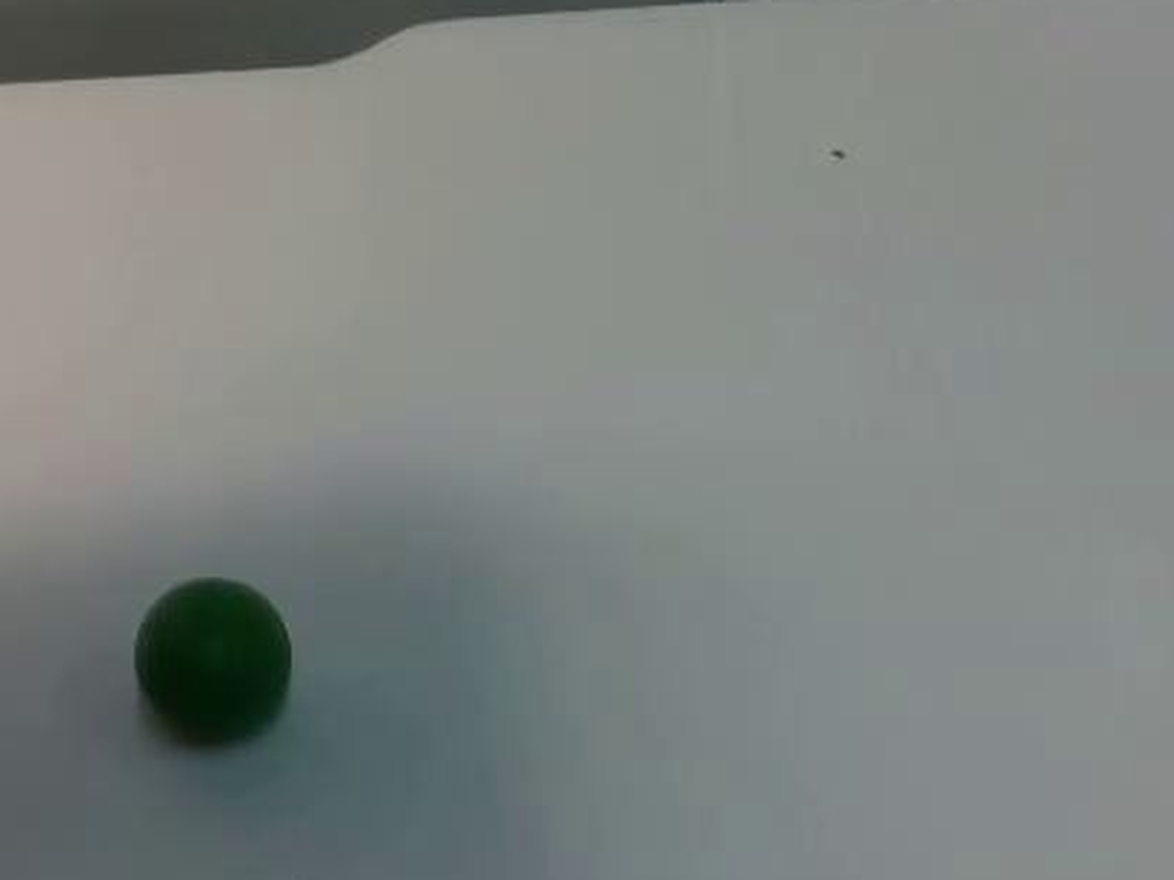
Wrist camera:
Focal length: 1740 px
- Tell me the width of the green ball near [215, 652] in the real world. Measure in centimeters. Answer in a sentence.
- The true width of the green ball near [215, 652] is 4.2 cm.
